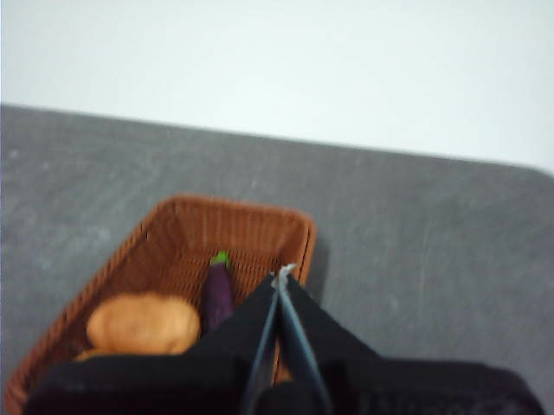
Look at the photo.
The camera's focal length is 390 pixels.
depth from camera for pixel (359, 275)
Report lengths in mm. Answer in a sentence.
Pixel (359, 275) has a depth from the camera of 480mm.

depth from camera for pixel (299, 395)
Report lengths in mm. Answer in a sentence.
Pixel (299, 395) has a depth from the camera of 85mm.

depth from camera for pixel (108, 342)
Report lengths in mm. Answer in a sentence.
Pixel (108, 342) has a depth from the camera of 311mm.

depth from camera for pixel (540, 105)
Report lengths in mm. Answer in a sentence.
Pixel (540, 105) has a depth from the camera of 691mm.

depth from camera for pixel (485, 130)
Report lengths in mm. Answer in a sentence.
Pixel (485, 130) has a depth from the camera of 727mm.

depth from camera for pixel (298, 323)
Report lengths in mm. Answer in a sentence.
Pixel (298, 323) has a depth from the camera of 93mm.

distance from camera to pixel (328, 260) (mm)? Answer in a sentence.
In camera coordinates, pixel (328, 260) has a depth of 497mm.

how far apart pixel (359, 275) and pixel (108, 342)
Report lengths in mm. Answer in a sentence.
In the real scene, pixel (359, 275) and pixel (108, 342) are separated by 288mm, point to point.

